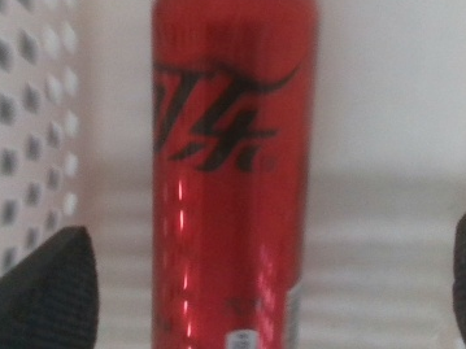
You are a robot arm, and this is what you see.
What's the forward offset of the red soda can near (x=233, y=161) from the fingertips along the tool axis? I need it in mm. Approximately 49 mm.
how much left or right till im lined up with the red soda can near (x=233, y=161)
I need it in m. Left 0.013 m.
